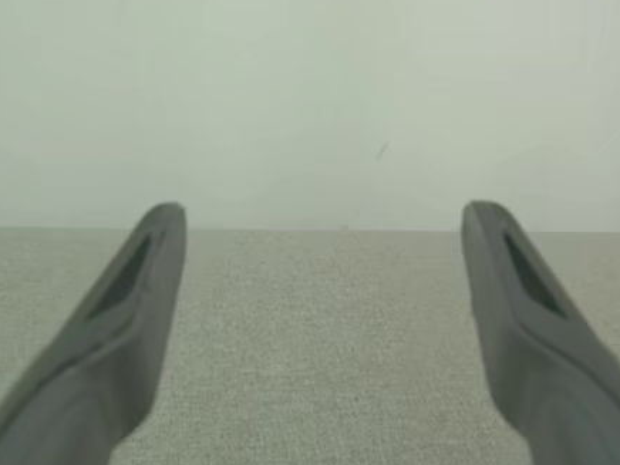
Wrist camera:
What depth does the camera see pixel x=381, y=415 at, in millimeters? Roughly 310 mm from the viewpoint.
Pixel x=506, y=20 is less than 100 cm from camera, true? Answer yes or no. Yes.
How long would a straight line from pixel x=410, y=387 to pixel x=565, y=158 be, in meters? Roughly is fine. Estimated: 0.44 m.
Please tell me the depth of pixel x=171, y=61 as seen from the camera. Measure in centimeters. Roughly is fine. It's roughly 61 cm from the lens.
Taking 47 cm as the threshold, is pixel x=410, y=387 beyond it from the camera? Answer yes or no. No.
